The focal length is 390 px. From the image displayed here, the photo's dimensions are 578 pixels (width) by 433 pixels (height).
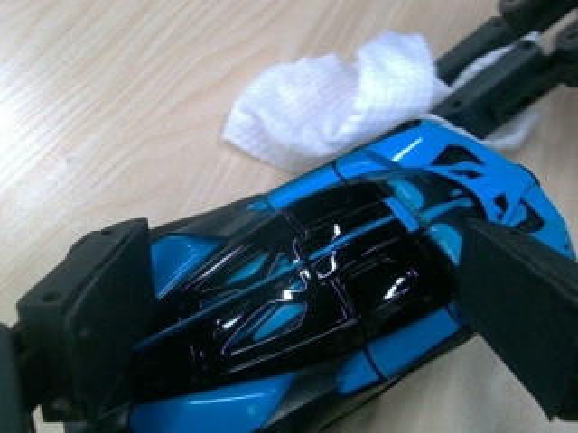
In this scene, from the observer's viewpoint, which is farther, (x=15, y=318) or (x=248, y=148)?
(x=248, y=148)

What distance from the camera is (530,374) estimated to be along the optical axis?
0.238 ft

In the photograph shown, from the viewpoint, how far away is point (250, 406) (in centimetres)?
8.6

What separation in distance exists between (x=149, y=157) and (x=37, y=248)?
0.175ft

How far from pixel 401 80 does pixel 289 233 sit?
74 mm

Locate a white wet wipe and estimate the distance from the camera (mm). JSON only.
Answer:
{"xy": [336, 103], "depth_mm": 150}

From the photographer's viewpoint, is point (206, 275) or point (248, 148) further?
point (248, 148)

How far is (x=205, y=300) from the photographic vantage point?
0.312ft

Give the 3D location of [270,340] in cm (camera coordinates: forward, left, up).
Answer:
(9.1, 0.4, -2.9)

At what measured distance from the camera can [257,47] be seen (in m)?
0.199

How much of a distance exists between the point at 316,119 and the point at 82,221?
3.75 inches

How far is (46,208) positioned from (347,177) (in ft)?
0.367

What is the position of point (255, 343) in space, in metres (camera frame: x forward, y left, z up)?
(0.090, 0.008, -0.029)

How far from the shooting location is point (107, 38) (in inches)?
7.89

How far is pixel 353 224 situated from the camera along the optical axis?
0.103 metres

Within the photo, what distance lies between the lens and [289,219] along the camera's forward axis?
10.7cm

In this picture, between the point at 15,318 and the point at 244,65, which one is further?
the point at 244,65

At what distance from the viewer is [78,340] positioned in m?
0.058
